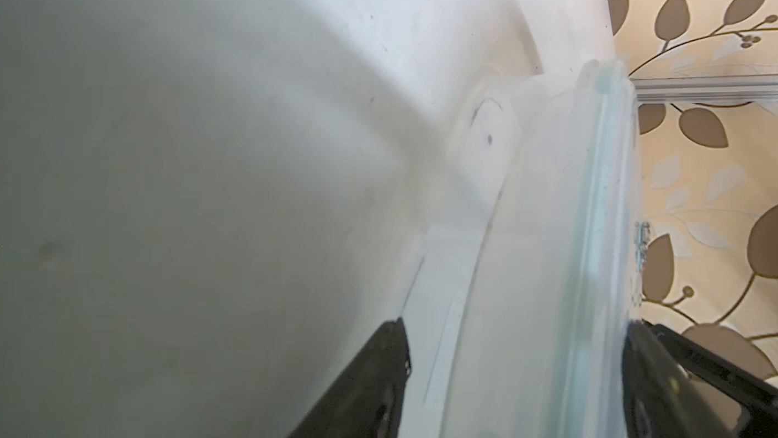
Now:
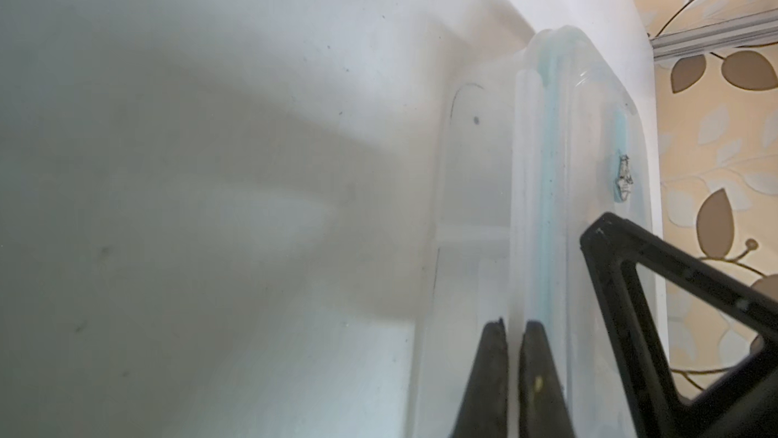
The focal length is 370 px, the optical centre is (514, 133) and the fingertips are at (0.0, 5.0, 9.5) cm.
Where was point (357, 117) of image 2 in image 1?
[387, 107]
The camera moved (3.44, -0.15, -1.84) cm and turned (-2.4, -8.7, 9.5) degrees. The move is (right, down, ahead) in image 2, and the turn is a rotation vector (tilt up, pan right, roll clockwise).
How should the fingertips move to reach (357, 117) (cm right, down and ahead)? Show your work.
In image 1: (387, 107)
Lens distortion: small
Corrected for the turn = (387, 107) rotated by (2.4, 8.7, -9.5) degrees = (443, 109)
Disparity in x = 443 - 357 = 86 px
Pixels from centre = 443 - 514 = -71 px
Depth = (focal length * move right - pixels from centre * move ahead) / disparity = (370 * 3.44 - (-71) * (-1.84)) / 86 = (1272.8 - 130.64) / 86 = 1142.16 / 86 = 13.3 cm
Right of the camera = (x - centre x) * depth / focal length = (357 - 514) * 13.3 / 370 = -5.6 cm
Down from the camera = (y - centre y) * depth / focal length = (117 - 133) * 13.3 / 370 = -0.6 cm
From the fingertips = (right, down, depth) - fingertips = (-5.6, -0.6, 13.3) - (0.0, 5.0, 9.5) = (-5.6, -5.6, 3.8) cm
Would closing now pinch that exact spot? no
